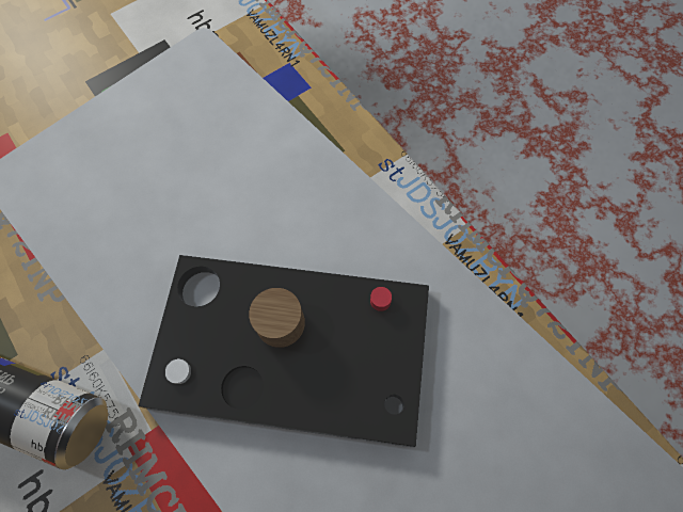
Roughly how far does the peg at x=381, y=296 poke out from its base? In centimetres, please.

about 1.2cm

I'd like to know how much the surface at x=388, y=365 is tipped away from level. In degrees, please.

about 0 degrees

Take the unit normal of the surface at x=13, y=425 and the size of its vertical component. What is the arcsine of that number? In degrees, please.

about 69 degrees

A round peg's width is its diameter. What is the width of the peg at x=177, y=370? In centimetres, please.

about 1.8cm

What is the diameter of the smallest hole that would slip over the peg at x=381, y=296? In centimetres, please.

about 1.7cm

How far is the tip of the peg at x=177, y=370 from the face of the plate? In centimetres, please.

about 0.6cm

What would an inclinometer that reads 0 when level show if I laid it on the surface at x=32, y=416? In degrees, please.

about 0 degrees

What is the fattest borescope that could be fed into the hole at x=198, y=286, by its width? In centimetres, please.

about 3.5cm

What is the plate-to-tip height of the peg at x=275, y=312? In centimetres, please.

about 3.1cm

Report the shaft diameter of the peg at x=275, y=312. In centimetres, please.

about 3.9cm

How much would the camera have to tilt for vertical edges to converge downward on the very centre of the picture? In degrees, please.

about 22 degrees

